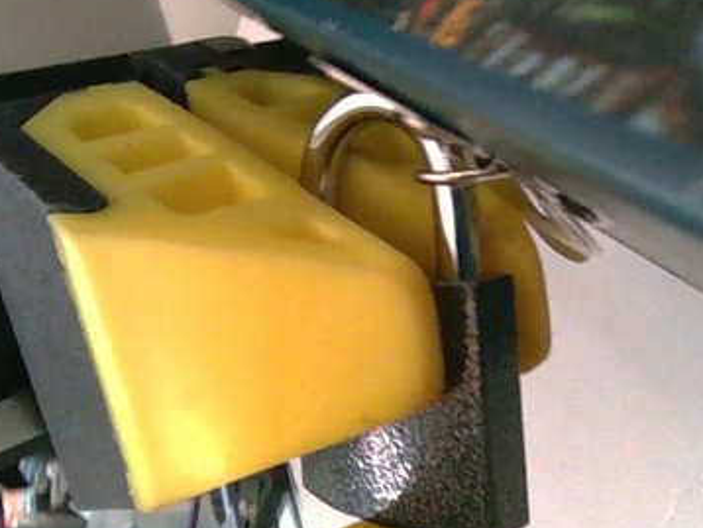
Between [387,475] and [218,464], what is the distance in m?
0.018

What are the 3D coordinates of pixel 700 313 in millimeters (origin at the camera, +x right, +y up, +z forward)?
(80, -11, 171)

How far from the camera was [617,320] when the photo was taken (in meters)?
0.196

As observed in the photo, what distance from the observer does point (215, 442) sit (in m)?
0.076

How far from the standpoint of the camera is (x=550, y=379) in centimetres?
21.9

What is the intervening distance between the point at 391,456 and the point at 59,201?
0.043 m

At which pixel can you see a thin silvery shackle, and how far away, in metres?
[366,152], 0.094 metres

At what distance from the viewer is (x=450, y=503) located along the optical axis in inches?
3.08

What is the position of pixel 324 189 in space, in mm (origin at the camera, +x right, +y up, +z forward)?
(-3, 9, 90)

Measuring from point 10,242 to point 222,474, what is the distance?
0.039 meters

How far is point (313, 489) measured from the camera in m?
0.091

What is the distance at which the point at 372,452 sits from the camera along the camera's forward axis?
0.082 m

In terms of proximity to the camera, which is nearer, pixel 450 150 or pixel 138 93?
pixel 450 150

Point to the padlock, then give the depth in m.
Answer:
(444,426), 0.076 m

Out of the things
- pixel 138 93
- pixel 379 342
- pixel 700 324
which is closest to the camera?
pixel 379 342

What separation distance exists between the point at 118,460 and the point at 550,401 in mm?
160

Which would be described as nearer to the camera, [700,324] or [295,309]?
[295,309]

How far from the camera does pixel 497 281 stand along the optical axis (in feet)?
0.242

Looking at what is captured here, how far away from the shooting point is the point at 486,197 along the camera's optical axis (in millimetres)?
82
